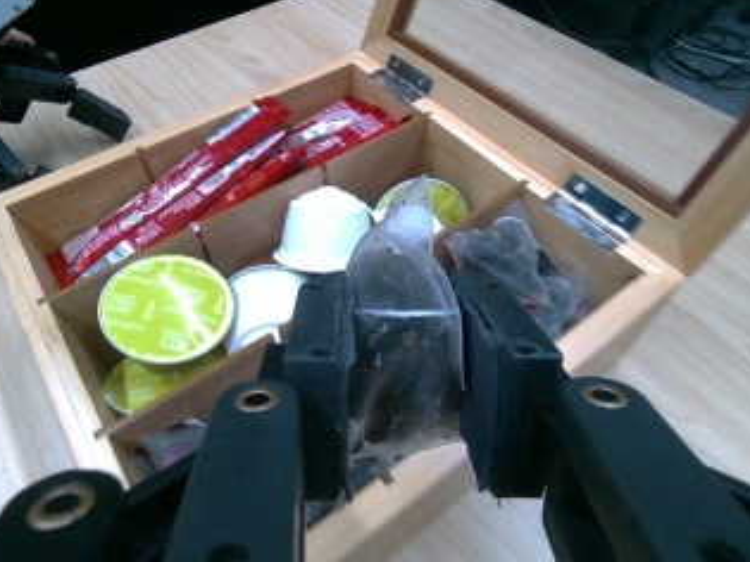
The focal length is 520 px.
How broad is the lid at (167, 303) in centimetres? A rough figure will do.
5 centimetres
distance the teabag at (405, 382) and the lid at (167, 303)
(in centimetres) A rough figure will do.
15 centimetres
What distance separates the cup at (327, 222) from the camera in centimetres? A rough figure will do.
24 centimetres
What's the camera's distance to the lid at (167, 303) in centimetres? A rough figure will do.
21 centimetres
